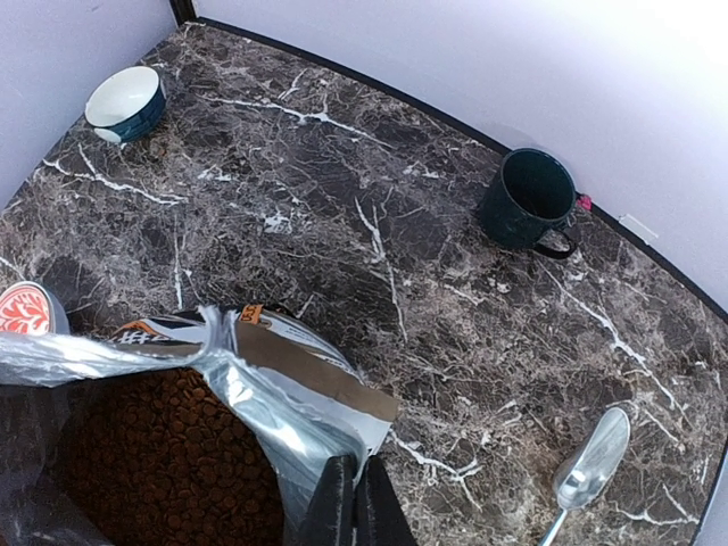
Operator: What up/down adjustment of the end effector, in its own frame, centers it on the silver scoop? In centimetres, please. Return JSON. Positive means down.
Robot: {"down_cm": 22.3}
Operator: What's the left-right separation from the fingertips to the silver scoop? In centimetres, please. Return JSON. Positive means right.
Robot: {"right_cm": 23.0}
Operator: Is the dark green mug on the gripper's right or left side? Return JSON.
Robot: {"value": "right"}
